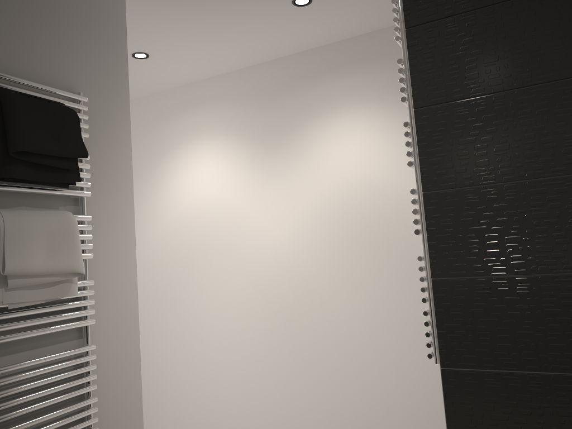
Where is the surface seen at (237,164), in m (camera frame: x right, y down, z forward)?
(-0.33, -0.23, 3.41)

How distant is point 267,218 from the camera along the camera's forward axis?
3272 millimetres

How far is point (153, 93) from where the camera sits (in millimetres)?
3808

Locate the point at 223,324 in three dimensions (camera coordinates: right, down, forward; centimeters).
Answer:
(-43, 87, 339)

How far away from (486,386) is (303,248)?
1.73m

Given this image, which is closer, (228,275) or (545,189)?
(545,189)

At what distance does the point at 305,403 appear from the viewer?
307cm

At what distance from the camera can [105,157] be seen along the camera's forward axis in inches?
77.6

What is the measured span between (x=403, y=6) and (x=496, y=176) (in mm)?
659

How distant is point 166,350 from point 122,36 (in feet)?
7.69

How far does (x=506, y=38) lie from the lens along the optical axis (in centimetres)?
153

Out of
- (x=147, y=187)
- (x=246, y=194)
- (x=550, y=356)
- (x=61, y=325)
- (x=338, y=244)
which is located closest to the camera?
(x=550, y=356)

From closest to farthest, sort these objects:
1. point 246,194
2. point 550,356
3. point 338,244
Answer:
1. point 550,356
2. point 338,244
3. point 246,194

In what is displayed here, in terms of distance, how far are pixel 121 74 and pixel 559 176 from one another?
170cm

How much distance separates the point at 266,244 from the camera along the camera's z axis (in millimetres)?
3266

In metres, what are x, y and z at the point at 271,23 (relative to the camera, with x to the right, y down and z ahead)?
(-0.08, -0.99, 2.79)

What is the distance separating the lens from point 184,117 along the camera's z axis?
3.66 metres

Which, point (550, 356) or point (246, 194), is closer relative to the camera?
point (550, 356)

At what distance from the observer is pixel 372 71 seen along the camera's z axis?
2.99m

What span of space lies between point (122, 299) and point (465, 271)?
129 centimetres

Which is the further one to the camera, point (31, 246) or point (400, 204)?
point (400, 204)

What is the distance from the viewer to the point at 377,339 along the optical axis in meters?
2.87

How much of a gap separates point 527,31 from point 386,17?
1.44m
